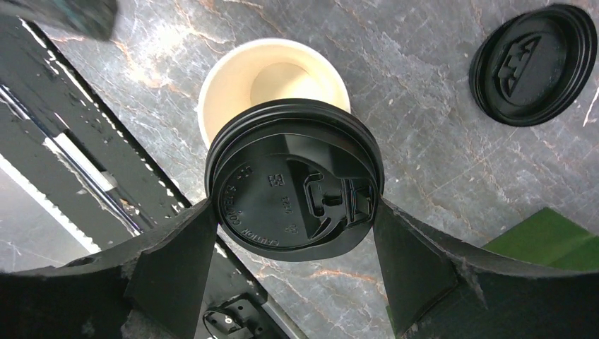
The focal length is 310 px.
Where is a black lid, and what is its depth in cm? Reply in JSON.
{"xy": [531, 67], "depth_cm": 25.2}
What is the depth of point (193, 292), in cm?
11.1
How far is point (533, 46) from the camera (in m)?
0.246
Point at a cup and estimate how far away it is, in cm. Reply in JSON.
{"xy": [273, 70], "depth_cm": 27.0}
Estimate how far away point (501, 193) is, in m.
0.314
